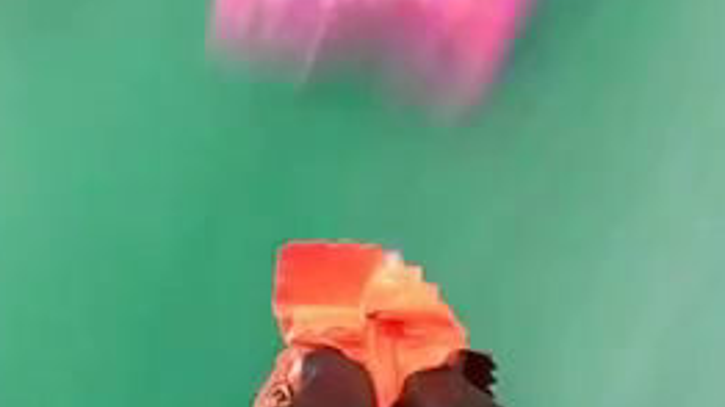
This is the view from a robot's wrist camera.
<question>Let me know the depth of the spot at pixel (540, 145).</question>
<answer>222 mm</answer>
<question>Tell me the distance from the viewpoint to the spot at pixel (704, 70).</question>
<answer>222 mm</answer>
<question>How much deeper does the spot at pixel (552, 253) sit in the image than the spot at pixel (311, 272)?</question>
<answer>96 mm</answer>
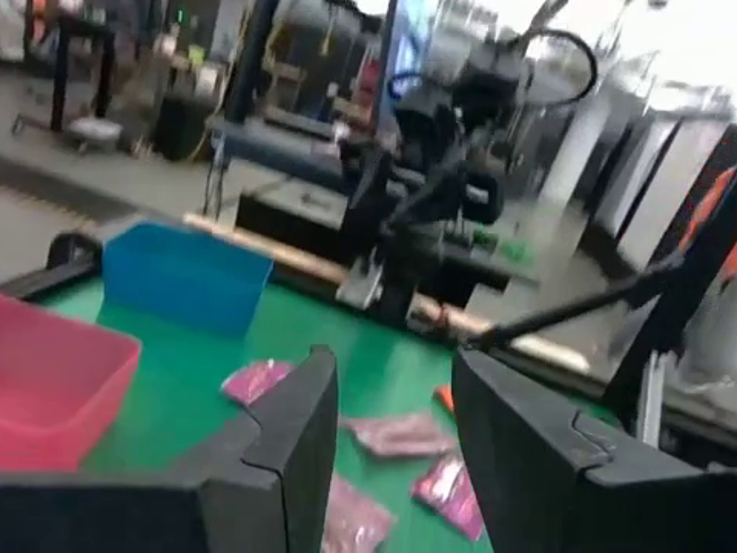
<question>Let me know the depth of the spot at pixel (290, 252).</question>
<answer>876 mm</answer>
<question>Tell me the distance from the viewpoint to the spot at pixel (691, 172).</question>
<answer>3928 mm</answer>
